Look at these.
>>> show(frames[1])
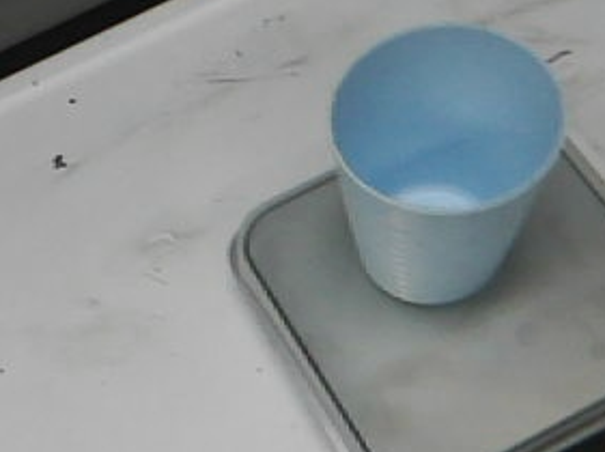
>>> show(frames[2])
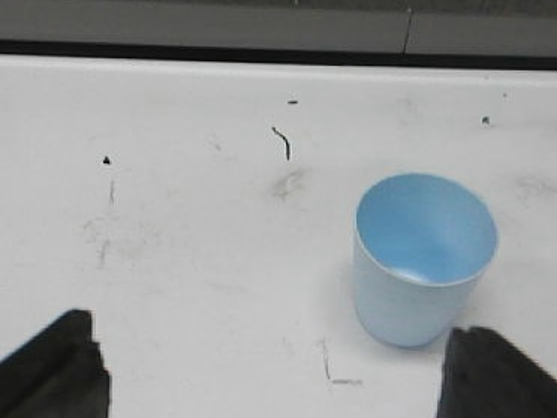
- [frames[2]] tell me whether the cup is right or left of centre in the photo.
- Right
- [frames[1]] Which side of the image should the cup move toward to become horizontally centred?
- Left
